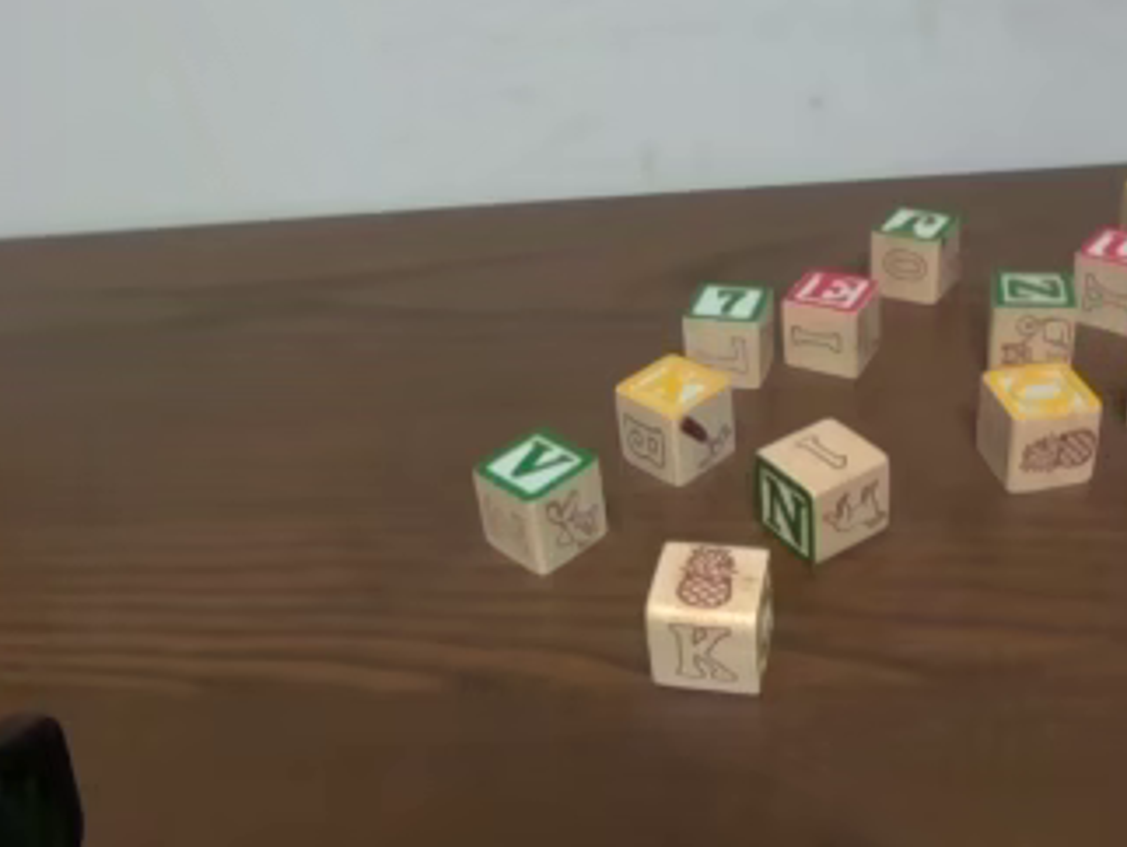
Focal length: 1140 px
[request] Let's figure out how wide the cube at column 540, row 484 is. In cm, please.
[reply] about 4.5 cm
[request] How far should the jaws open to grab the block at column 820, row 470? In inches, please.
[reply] about 1.8 in
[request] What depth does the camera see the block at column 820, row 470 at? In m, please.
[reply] about 0.347 m
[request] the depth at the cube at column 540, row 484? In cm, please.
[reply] about 35.6 cm
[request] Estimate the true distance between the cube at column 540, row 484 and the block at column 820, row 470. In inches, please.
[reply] about 3.4 in
